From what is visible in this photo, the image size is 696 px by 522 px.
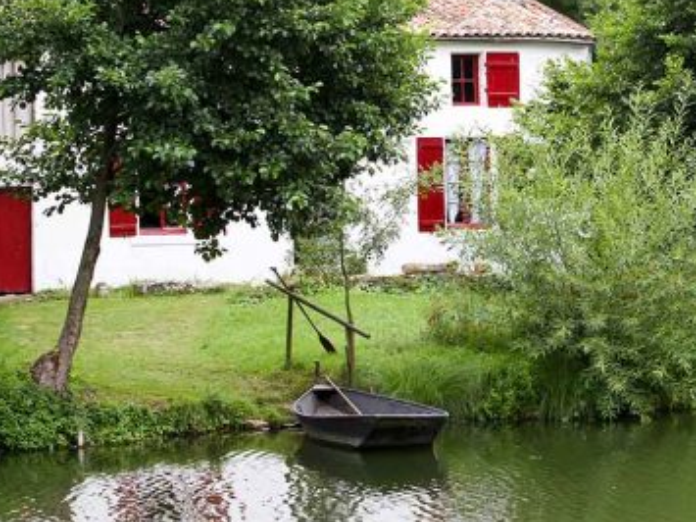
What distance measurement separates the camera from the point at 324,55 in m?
18.0

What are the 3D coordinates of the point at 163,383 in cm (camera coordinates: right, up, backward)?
(-259, -172, -1996)

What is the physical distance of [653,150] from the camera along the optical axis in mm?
20578

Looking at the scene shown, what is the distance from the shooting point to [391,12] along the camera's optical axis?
18.3 meters

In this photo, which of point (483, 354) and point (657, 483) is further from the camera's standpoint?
point (483, 354)

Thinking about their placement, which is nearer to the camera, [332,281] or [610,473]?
[610,473]

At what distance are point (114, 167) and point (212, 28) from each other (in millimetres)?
3293

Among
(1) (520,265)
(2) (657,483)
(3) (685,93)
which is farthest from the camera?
(3) (685,93)

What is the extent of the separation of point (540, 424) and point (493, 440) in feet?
4.18

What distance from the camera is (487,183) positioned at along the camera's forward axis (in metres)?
20.9

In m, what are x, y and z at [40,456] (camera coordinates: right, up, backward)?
(-3.81, -2.42, -17.69)

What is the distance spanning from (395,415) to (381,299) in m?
10.6

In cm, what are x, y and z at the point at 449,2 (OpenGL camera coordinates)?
(250, 632, -3454)

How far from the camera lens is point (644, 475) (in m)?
16.8

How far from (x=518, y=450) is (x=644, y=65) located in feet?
37.2

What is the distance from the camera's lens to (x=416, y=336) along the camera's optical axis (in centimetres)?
2232

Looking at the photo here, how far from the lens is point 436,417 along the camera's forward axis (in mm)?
17750

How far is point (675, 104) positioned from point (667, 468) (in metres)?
8.71

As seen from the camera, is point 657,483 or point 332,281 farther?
point 332,281

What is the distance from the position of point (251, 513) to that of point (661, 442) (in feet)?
21.2

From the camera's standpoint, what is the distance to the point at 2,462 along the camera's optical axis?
17447 millimetres

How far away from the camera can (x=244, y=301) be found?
27.7 m

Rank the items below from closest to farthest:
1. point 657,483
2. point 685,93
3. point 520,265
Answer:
point 657,483, point 520,265, point 685,93
